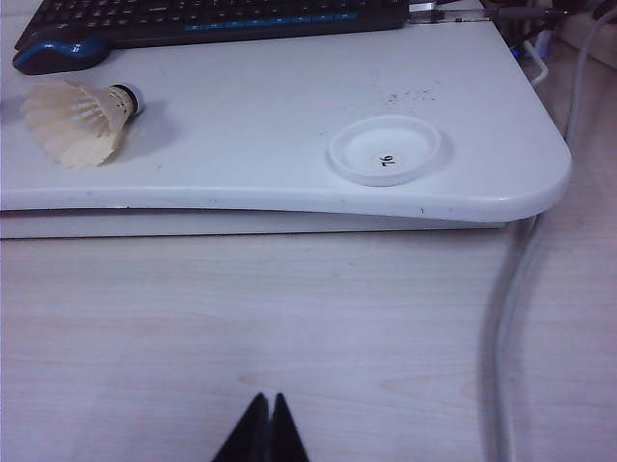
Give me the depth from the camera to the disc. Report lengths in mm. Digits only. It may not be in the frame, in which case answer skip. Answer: 280
